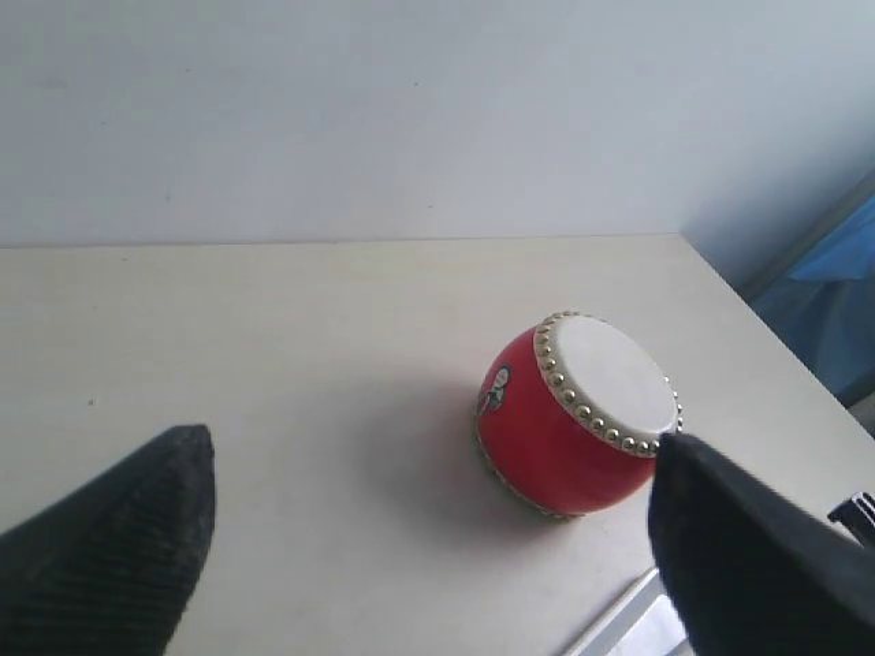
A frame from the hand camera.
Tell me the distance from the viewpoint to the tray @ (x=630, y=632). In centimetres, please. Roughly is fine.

Close to 46 centimetres.

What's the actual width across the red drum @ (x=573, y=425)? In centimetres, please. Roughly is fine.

13 centimetres wide.

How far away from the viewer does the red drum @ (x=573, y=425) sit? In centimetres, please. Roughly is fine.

That's 43 centimetres.

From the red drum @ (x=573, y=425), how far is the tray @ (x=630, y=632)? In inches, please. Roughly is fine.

Just about 6 inches.

